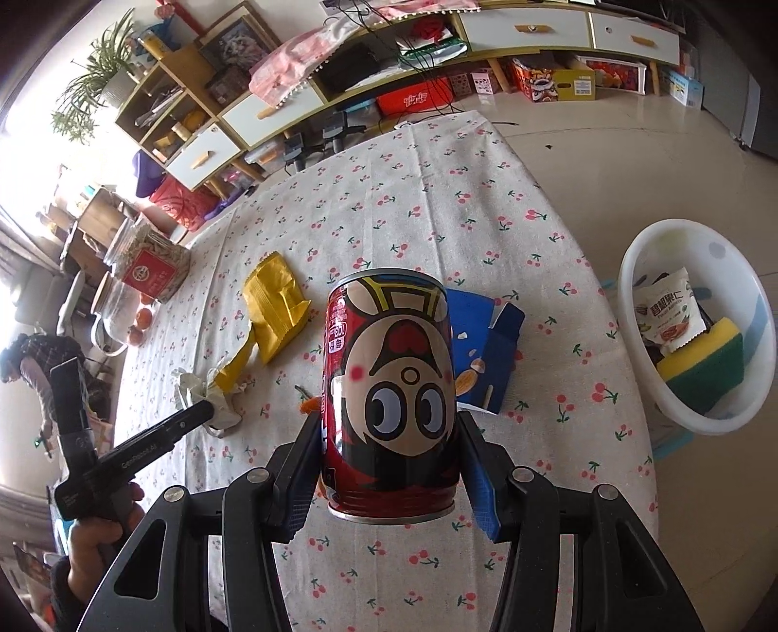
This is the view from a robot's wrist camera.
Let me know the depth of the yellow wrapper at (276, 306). Depth: 10 in.
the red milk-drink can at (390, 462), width Probably around 2 in.
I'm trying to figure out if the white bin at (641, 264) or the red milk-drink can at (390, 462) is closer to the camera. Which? The nearer one is the red milk-drink can.
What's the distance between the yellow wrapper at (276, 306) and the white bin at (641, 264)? I get 13 in.
